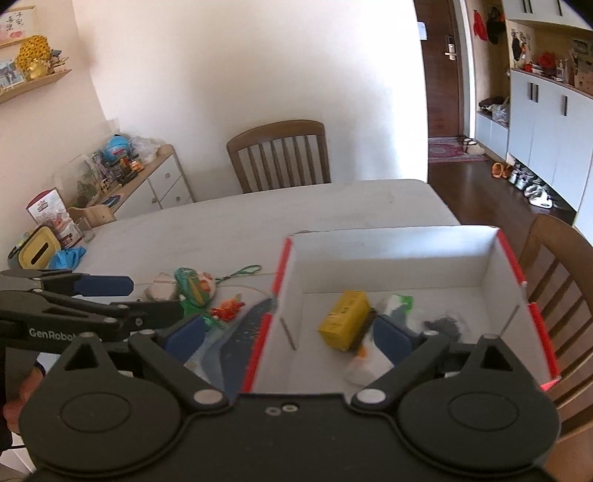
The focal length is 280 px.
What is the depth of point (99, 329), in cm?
10.6
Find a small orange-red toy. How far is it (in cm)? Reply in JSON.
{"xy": [227, 310], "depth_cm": 40.2}
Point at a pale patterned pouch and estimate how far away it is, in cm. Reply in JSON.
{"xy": [160, 291], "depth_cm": 43.1}
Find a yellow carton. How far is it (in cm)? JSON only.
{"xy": [345, 320], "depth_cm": 30.4}
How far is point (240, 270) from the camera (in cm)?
48.6
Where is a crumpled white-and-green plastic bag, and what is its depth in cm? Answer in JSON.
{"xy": [398, 310], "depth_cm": 29.6}
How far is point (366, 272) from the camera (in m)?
0.36
